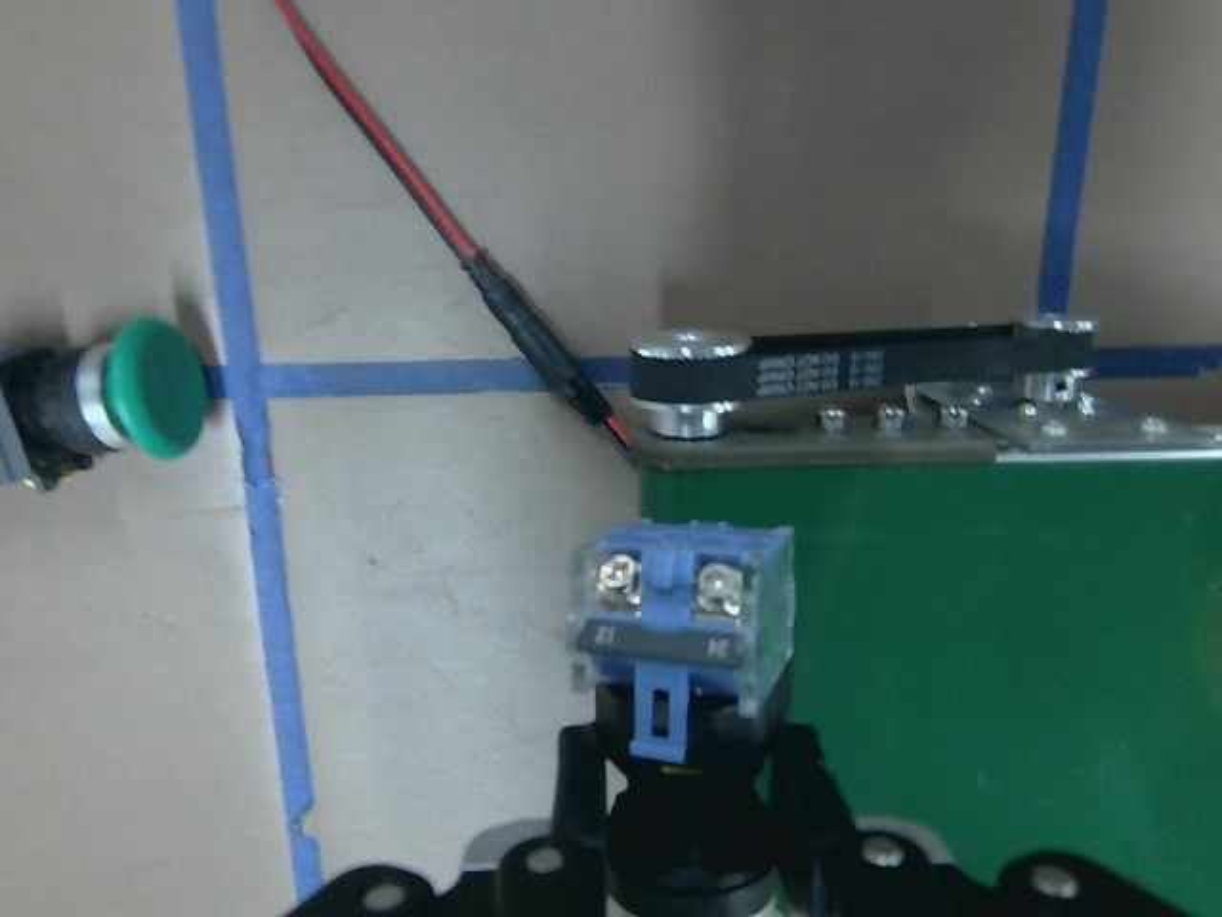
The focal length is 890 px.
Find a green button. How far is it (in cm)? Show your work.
Location: (155, 396)
Opposite edges: (155, 319), (155, 455)
Size in the image = 455 - 319 = 136 px
True size ≈ 3.7 cm
Distance = focal length · true size / size in the image = 890 · 3.7 / 136 = 24.2 cm
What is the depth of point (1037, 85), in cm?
24.7
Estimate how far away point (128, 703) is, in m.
0.286
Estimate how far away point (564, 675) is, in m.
0.292
